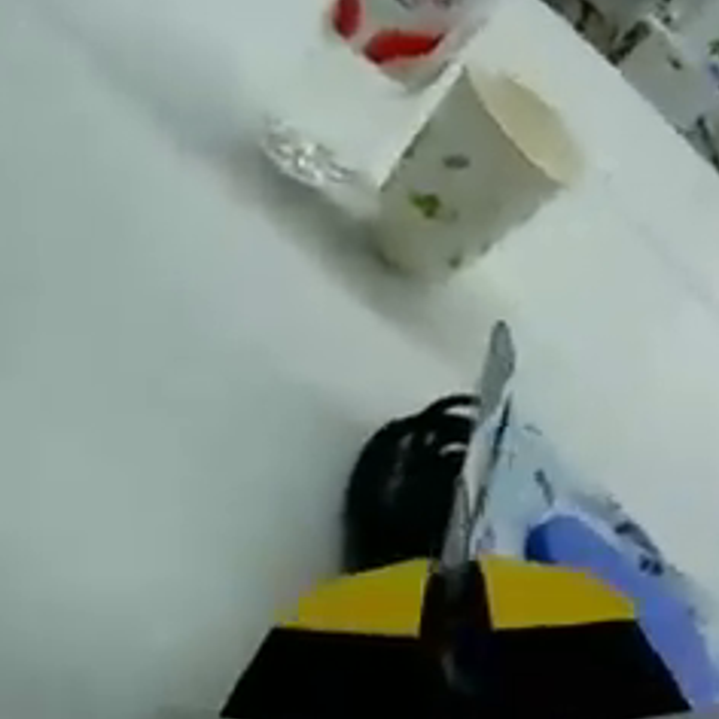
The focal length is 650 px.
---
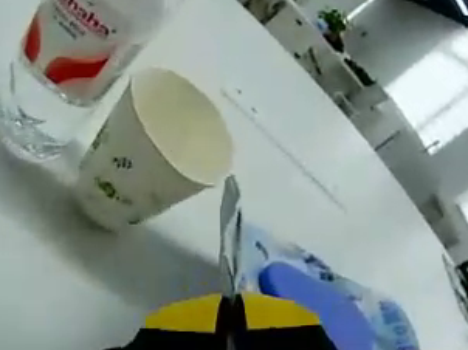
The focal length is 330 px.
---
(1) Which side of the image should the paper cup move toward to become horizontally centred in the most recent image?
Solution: right
